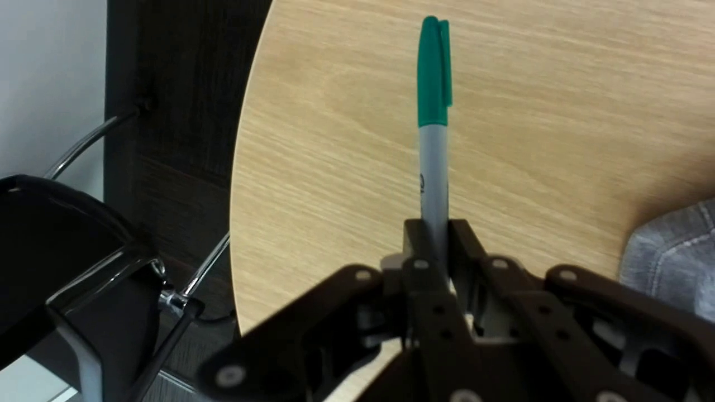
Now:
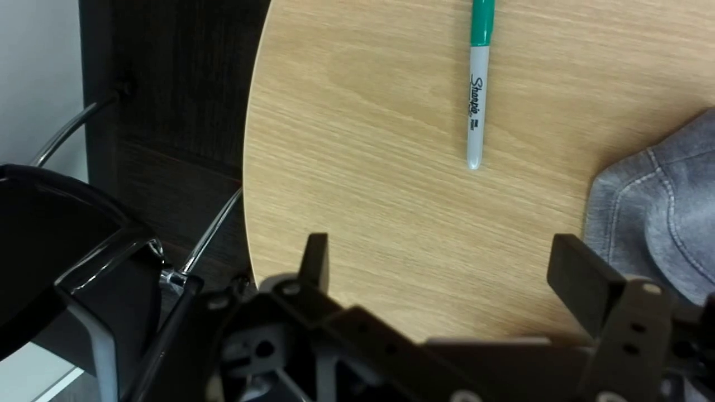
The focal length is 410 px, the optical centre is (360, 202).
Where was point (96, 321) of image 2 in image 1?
[85, 345]
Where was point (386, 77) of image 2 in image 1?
[389, 105]
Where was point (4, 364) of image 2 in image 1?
[3, 376]
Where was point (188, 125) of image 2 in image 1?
[204, 143]
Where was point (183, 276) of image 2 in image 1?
[184, 298]
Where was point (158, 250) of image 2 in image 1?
[160, 270]
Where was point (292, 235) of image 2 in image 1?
[279, 275]
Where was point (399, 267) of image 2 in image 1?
hidden
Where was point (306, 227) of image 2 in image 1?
[296, 267]
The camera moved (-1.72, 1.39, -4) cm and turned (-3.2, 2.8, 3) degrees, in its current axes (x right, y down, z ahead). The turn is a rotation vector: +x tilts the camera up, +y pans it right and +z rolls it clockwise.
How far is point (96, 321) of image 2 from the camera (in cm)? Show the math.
In image 1: (85, 345)
Lens distortion: small
With the camera's turn undone = (85, 345) rotated by (3.2, -2.8, -3) degrees = (68, 339)
Parallax in x = 68 - 96 = -28 px
Pixels from centre = 68 - 360 = -292 px
Depth = (focal length · move right - pixels from centre · move ahead) / parallax = (410 · (-1.72) - (-292) · (-4)) / (-28) = (-705.2 - 1168) / (-28) = -1873.2 / (-28) = 66.9 cm
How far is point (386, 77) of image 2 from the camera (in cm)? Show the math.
In image 1: (389, 105)
Lens distortion: small
With the camera's turn undone = (389, 105) rotated by (3.2, -2.8, -3) degrees = (363, 80)
Parallax in x = 363 - 386 = -23 px
Pixels from centre = 363 - 360 = 3 px
Depth = (focal length · move right - pixels from centre · move ahead) / parallax = (410 · (-1.72) - 3 · (-4)) / (-23) = (-705.2 - (-12)) / (-23) = -693.2 / (-23) = 30.1 cm
